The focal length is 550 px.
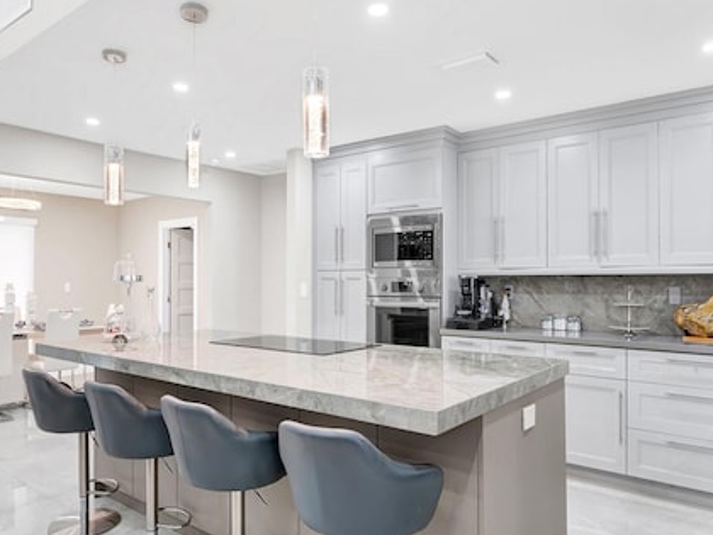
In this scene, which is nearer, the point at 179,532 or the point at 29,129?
the point at 179,532

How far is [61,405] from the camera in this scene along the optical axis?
256 cm

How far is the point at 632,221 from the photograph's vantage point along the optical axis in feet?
12.9

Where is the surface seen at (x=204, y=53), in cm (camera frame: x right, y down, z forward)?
(-85, -118, 307)

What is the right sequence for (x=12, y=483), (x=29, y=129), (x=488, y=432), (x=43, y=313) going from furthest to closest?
(x=43, y=313)
(x=29, y=129)
(x=12, y=483)
(x=488, y=432)

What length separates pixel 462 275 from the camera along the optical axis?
4739mm

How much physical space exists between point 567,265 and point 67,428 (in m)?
3.50

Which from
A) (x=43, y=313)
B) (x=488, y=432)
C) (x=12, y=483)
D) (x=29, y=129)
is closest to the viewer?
(x=488, y=432)

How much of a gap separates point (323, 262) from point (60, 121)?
2539 millimetres

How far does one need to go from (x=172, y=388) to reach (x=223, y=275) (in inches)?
145

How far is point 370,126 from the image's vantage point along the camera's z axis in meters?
4.54

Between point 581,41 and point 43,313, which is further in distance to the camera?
point 43,313

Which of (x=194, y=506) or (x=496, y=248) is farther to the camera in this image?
(x=496, y=248)

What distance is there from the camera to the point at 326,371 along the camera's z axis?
2.06 meters

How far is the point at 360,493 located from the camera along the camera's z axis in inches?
59.9

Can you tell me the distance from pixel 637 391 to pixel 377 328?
6.96 feet

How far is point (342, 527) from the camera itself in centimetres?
155

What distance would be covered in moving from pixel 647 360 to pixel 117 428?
3117 mm

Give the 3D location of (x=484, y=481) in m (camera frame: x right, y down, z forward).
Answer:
(0.41, 0.70, 1.77)

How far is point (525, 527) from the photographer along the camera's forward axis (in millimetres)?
2014

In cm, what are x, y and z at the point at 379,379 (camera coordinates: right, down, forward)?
(8, 39, 189)

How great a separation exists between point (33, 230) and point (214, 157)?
4.16 m

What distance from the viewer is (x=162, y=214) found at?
827 cm
